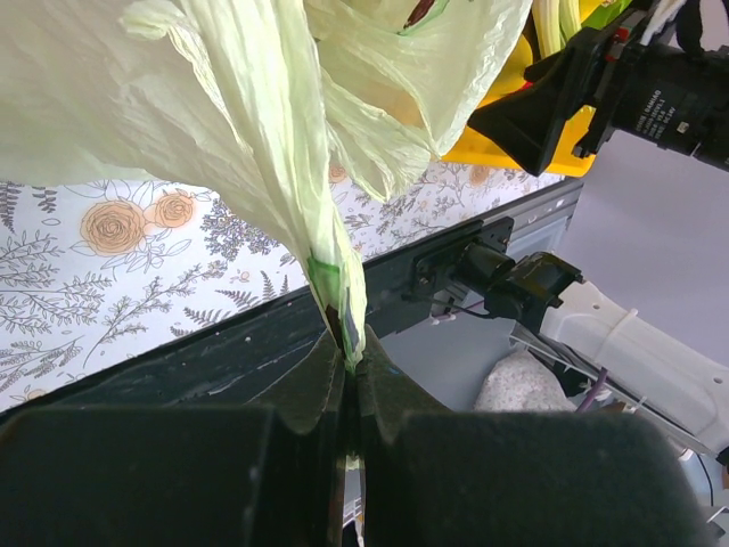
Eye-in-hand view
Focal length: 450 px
> Not the pixel distance, the real one: how far is the spot at pixel <709, 187> from the spot at pixel <496, 382>?
About 48 centimetres.
> Depth-wise, the spot at pixel <46, 368> or the spot at pixel <709, 187>: which comes first?
The spot at pixel <46, 368>.
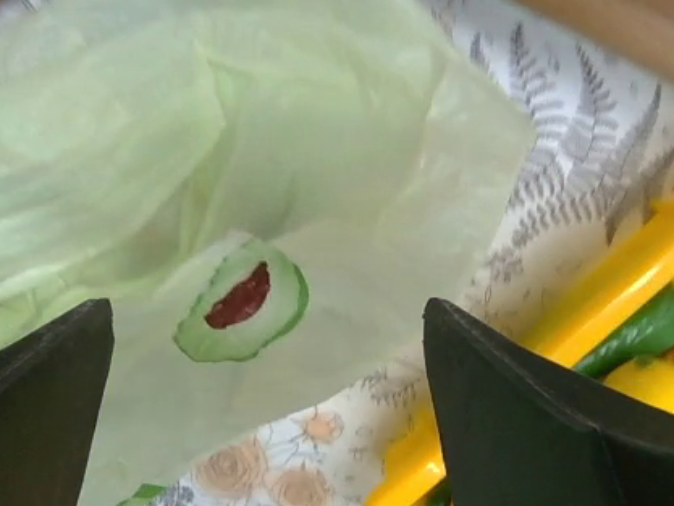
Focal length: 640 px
> Not the pixel distance, the real one: how far is the spot at pixel <534, 459> from the spot at pixel <372, 469>?
About 26 centimetres.
> Depth-wise, the spot at pixel <372, 469> or the spot at pixel <194, 49>: which comes first?
The spot at pixel <194, 49>.
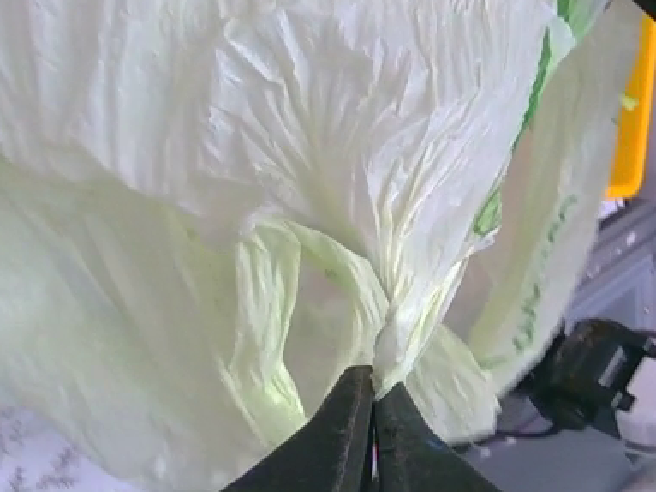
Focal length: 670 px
> Not the pixel distance, the real one: how far is the spot at pixel <555, 340> from the spot at pixel <74, 458>?
About 38 centimetres.
> Depth-wise, the spot at pixel <74, 458> or the spot at pixel <555, 340>: which comes first?
The spot at pixel <74, 458>.
